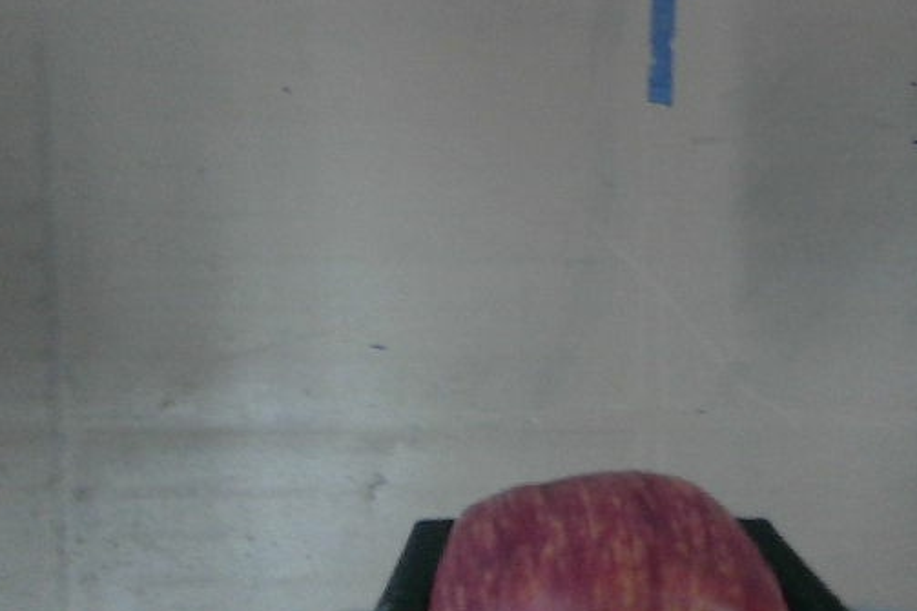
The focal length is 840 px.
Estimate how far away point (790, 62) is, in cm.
34.8
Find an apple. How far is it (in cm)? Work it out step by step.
Position in the image: (595, 584)
Edges: (434, 583), (777, 583)
Apparent size = 777 - 434 = 343 px
Physical size ≈ 4.9 cm
Distance from the camera = focal length * physical size / apparent size = 840 * 4.9 / 343 = 12.0 cm
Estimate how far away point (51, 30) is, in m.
0.336
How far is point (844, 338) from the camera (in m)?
0.361
